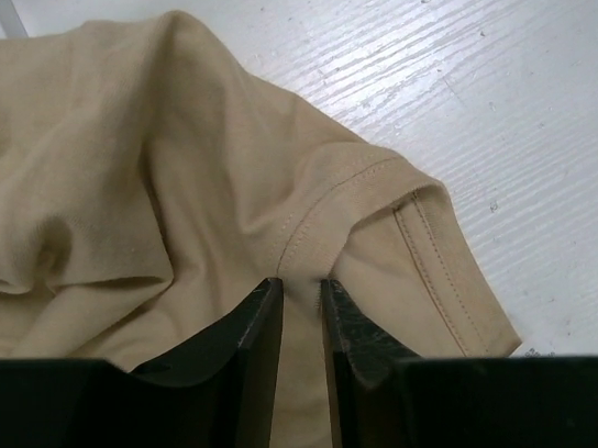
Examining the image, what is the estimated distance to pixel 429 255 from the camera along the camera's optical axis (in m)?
0.175

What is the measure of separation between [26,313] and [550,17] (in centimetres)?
24.8

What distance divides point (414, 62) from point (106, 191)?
0.430 feet

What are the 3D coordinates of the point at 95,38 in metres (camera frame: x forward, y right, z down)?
(0.144, -0.066, -0.060)

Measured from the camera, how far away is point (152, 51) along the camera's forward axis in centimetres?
13.8

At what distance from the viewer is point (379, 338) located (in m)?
0.089

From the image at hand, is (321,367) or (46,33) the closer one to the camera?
(321,367)

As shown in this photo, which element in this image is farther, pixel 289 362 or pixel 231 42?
pixel 231 42

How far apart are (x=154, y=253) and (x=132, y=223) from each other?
0.015m

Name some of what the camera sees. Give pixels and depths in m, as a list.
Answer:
- t-shirt (126, 190): 0.146 m

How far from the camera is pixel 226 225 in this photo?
16.5 cm

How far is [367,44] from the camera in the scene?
0.183 m

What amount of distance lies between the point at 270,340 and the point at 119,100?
3.29 inches

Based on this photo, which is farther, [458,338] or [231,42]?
[231,42]

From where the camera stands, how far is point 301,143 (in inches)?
7.05

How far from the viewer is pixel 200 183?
0.545 feet

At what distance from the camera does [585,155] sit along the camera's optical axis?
17.3 cm

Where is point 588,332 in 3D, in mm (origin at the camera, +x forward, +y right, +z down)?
(172, 121, 45)
